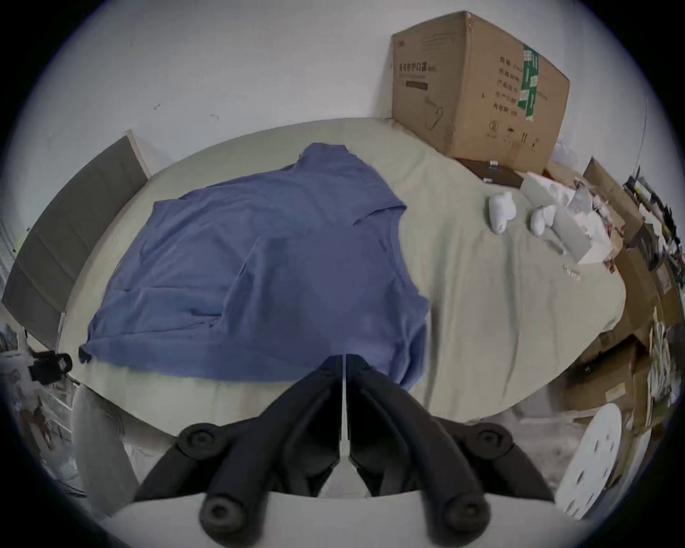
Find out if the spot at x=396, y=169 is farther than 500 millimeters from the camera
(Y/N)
N
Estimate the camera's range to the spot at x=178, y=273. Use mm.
about 254 millimeters
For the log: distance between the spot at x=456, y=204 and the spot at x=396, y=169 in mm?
about 164 millimeters
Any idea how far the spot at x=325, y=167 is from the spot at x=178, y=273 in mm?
about 356 millimeters
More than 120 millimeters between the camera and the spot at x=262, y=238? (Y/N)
Y
